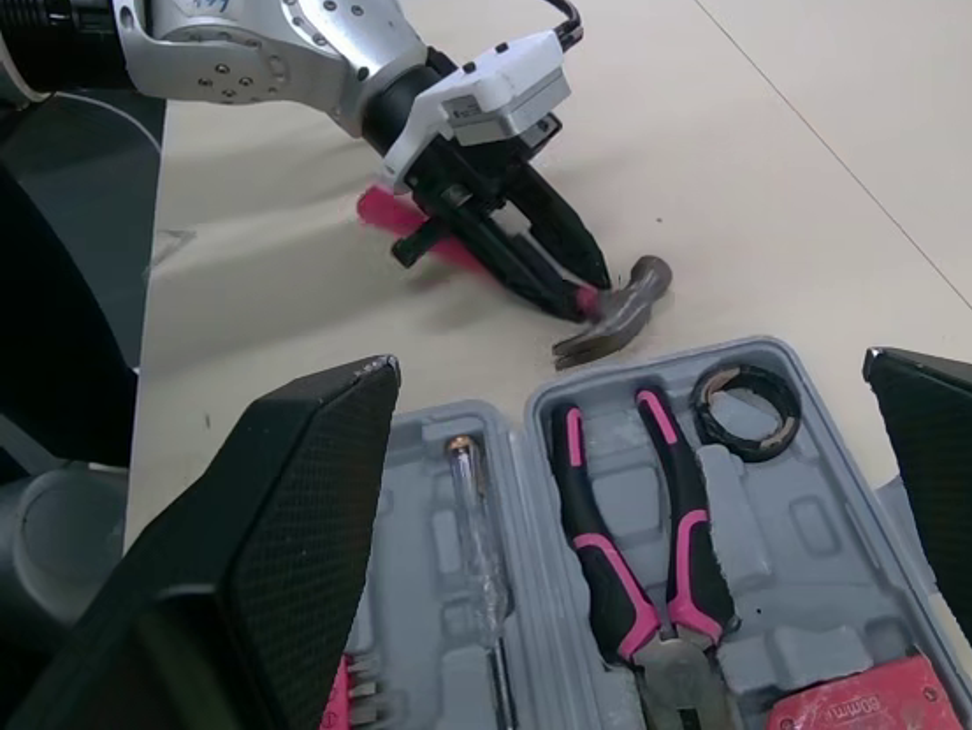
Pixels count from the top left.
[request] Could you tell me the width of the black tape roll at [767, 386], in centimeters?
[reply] 4.5 centimeters wide.
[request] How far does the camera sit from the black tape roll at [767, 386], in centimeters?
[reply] It's about 30.1 centimeters away.
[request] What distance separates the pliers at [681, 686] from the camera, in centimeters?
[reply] 22.6 centimeters.
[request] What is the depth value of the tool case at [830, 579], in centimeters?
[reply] It's roughly 24.9 centimeters from the lens.
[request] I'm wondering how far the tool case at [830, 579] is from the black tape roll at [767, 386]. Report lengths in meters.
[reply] The distance is about 0.083 meters.
